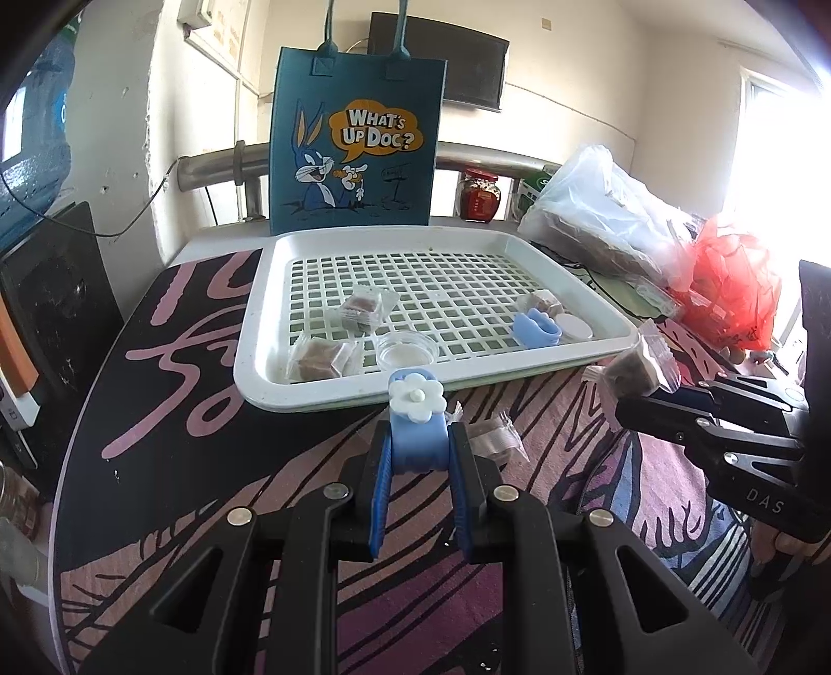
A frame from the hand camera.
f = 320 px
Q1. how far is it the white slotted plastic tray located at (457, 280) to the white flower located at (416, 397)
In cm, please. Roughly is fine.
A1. 22 cm

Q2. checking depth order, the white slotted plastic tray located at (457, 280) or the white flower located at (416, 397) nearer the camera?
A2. The white flower

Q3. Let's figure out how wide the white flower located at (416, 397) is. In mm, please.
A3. 20 mm

